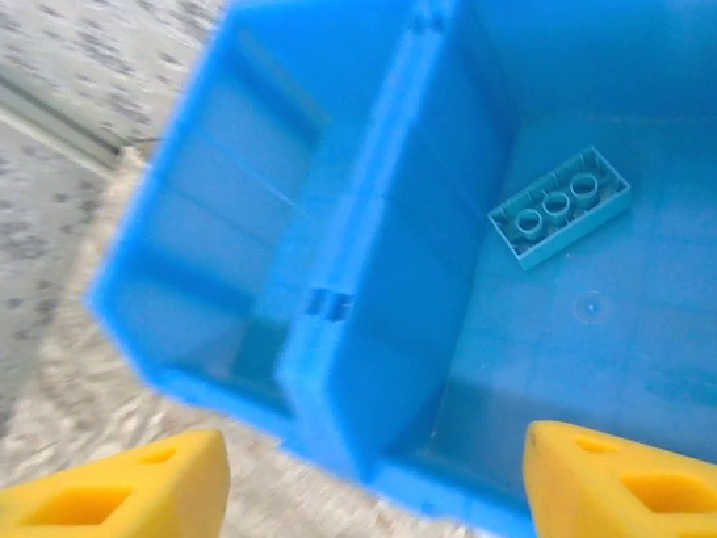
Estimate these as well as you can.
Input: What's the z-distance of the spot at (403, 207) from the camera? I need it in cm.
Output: About 21.5 centimetres from the camera.
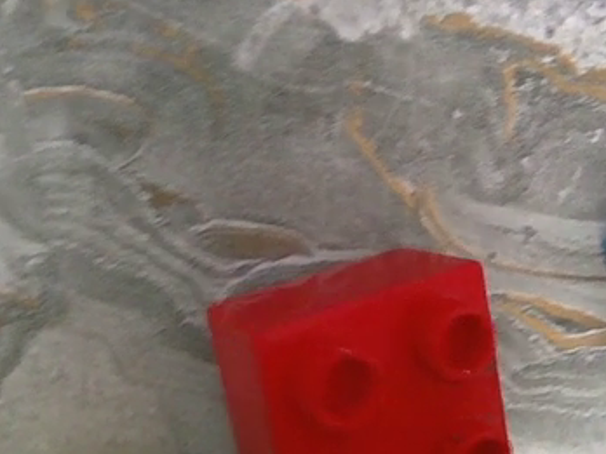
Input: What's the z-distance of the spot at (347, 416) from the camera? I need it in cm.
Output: About 7.7 centimetres from the camera.
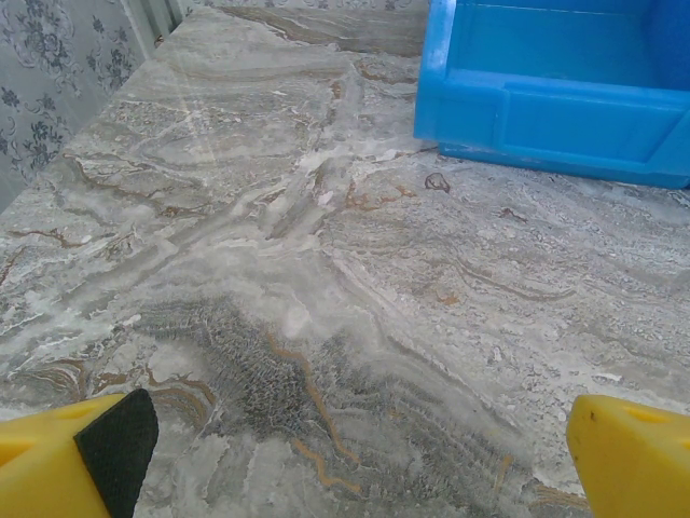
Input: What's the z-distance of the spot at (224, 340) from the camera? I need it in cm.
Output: About 17.7 centimetres from the camera.
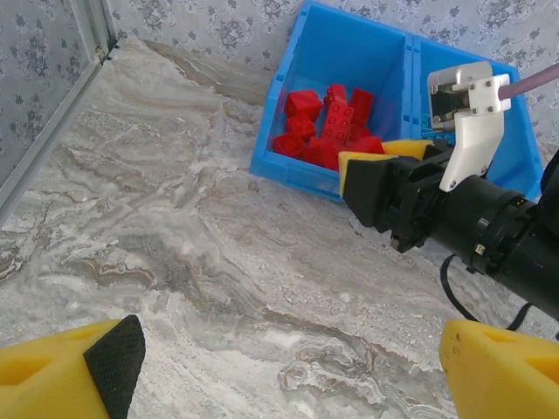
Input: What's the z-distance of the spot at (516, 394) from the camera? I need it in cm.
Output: About 6.3 centimetres from the camera.
